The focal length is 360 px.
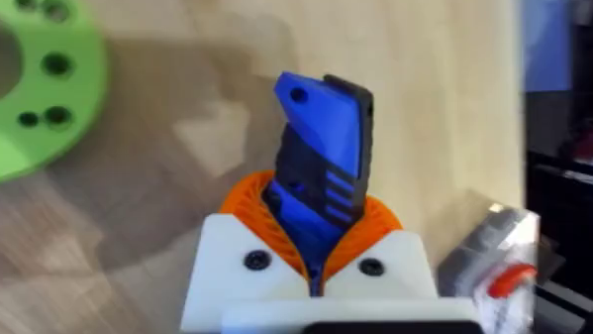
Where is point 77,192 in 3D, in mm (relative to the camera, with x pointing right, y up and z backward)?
(-94, -11, -159)

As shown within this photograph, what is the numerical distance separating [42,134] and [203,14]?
0.087 meters

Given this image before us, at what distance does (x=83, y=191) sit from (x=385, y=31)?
0.203 metres

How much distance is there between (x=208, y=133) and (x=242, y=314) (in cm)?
11.2

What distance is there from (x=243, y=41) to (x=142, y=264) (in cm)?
12.4

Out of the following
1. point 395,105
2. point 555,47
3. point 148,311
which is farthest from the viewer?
point 555,47

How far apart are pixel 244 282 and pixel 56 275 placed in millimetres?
102

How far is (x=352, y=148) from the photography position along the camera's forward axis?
0.141m

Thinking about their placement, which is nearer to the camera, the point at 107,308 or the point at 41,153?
the point at 41,153

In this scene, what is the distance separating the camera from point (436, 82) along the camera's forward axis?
0.290 m

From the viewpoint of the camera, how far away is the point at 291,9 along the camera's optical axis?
7.81 inches

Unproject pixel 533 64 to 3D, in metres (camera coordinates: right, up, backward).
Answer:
(0.785, 0.339, -1.169)

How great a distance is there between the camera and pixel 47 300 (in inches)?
6.41

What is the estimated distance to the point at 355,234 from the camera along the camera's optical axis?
0.138m

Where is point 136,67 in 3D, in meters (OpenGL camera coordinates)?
(-0.070, 0.044, -0.161)

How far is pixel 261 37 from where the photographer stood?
0.629 feet

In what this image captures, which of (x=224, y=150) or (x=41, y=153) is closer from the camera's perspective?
(x=41, y=153)

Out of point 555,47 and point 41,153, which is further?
point 555,47

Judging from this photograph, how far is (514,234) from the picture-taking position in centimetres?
37.8

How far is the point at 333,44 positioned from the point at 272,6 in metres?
0.046

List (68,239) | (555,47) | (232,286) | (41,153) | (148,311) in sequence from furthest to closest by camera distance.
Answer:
(555,47) → (148,311) → (68,239) → (41,153) → (232,286)

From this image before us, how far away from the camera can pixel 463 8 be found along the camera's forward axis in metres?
0.289

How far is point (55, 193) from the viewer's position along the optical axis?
0.154 metres
